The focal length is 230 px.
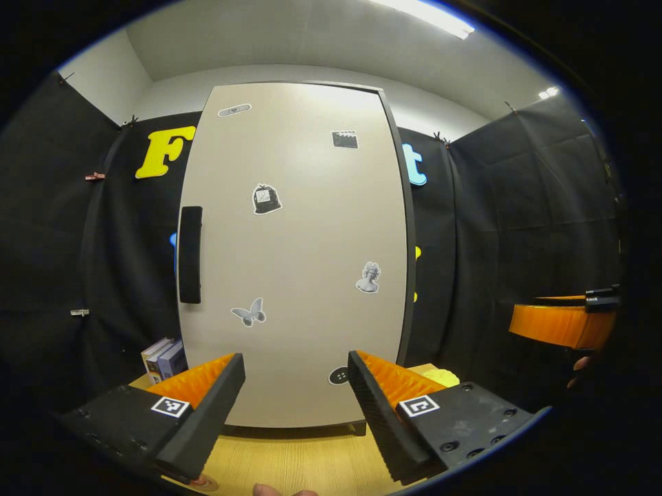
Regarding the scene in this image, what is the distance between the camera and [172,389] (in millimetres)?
67

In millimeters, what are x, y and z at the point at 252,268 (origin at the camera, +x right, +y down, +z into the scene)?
(-117, 35, 315)

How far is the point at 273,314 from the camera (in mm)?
317

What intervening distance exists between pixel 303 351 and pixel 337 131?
1.472 ft

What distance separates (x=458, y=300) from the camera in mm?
1069

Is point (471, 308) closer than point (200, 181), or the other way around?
point (200, 181)

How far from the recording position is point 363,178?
0.369m

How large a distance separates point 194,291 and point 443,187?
1.272 m

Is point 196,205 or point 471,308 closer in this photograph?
point 196,205

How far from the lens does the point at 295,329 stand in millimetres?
323

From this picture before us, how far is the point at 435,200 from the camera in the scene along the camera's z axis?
107.3 cm

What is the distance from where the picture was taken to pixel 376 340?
13.94 inches

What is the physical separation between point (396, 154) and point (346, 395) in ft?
1.748

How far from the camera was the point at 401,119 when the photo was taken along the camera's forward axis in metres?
1.044

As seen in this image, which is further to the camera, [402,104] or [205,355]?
[402,104]

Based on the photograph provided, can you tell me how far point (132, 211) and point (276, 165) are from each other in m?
0.852

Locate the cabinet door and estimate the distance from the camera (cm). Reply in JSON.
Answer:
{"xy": [296, 255], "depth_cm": 33.3}

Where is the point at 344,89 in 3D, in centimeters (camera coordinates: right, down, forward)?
(5.3, -41.7, 38.8)
